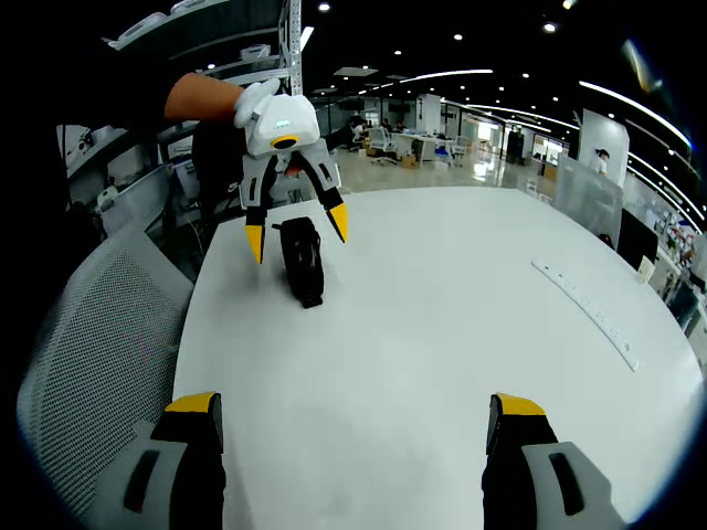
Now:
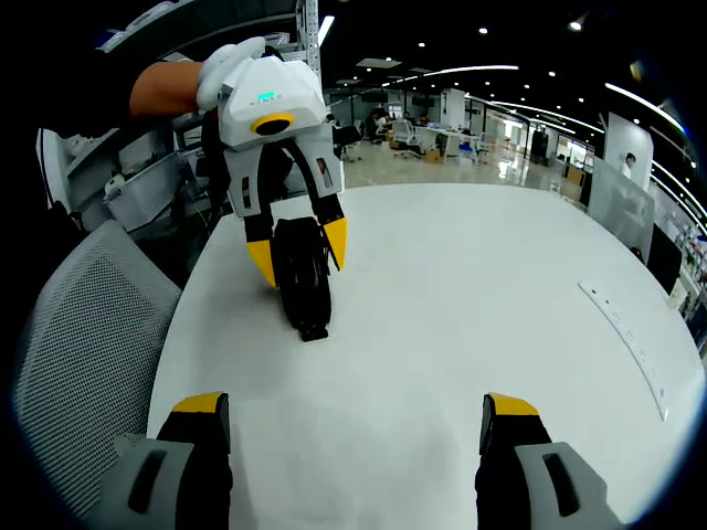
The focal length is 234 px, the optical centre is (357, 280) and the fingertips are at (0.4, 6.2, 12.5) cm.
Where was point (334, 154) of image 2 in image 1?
[330, 160]
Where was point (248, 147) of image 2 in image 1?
[264, 156]
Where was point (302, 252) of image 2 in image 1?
[304, 240]
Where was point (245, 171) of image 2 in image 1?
[255, 174]
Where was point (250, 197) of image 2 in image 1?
[254, 192]
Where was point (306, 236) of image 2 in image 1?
[304, 229]
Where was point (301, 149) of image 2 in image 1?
[306, 158]
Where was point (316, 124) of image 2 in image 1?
[314, 141]
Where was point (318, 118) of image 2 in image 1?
[315, 138]
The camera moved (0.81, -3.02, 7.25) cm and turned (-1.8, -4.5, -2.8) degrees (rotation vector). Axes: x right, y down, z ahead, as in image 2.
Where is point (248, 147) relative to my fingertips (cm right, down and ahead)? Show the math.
Match in image 1: (264, 156)
Lens distortion: too large to triangulate
Depth by eye ≈ 14.7 cm
Right of the camera ≈ -8.6 cm
Down from the camera ≈ -10.4 cm
From the fingertips = (right, down, depth) - fingertips = (-8.6, -10.4, 14.7) - (0.4, 6.2, 12.5) = (-9.0, -16.6, 2.2) cm
Is that point where the fingertips would close? no
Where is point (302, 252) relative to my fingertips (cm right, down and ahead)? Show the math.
Match in image 1: (304, 240)
Lens distortion: small
With the camera's turn undone = (304, 240) rotated by (1.8, 4.5, 2.8) degrees = (325, 231)
Shift in x = 325 - 302 = 23 px
Pixels from centre = 325 - 357 = -32 px
Depth = (focal length · move right - pixels from centre · move ahead) / shift = (234 · 0.81 - (-32) · 7.25) / 23 = (189.54 - (-232)) / 23 = 421.54 / 23 = 18.3 cm
Right of the camera = (x - centre x) · depth / focal length = (302 - 357) · 18.3 / 234 = -4.3 cm
Down from the camera = (y - centre y) · depth / focal length = (252 - 280) · 18.3 / 234 = -2.2 cm
From the fingertips = (right, down, depth) - fingertips = (-4.3, -2.2, 18.3) - (0.4, 6.2, 12.5) = (-4.7, -8.4, 5.8) cm
Is that point where the fingertips would close? no
